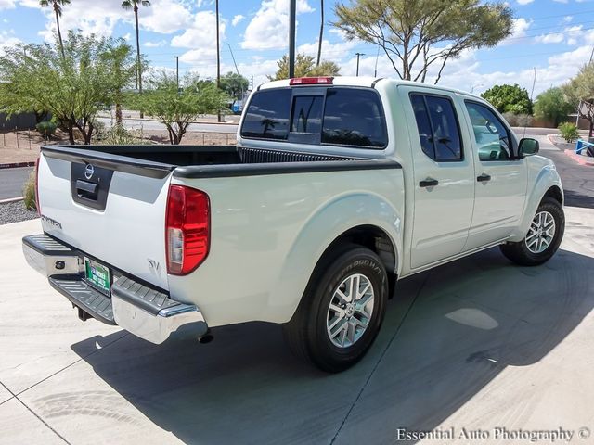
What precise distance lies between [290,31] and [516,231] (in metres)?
5.85

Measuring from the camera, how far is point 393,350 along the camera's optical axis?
11.8 feet

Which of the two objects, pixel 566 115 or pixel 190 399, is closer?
pixel 190 399

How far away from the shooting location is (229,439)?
2.61m

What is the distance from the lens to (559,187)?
18.4 ft

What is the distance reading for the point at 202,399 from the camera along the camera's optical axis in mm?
2992

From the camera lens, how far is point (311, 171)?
2.80m

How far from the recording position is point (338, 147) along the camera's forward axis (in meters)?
3.94

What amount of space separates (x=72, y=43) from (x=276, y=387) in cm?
1214

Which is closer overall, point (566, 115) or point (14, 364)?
point (14, 364)

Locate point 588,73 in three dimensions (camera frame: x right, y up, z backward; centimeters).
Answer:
(2006, 1024, -3294)

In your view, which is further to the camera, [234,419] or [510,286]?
[510,286]

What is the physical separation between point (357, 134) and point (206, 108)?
14.0m

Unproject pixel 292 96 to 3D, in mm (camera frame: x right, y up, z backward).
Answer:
(-38, 1138, -4336)

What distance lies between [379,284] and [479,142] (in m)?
1.83

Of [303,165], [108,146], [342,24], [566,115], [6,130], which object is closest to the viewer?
[303,165]

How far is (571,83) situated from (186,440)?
44637mm

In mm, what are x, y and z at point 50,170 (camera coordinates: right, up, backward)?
(-1716, 365, -3338)

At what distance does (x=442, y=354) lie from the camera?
11.7ft

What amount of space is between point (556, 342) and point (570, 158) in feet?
71.1

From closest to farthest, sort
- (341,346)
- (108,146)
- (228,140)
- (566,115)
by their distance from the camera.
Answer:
(341,346) < (108,146) < (228,140) < (566,115)

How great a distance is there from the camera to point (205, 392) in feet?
10.1

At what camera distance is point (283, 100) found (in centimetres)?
445
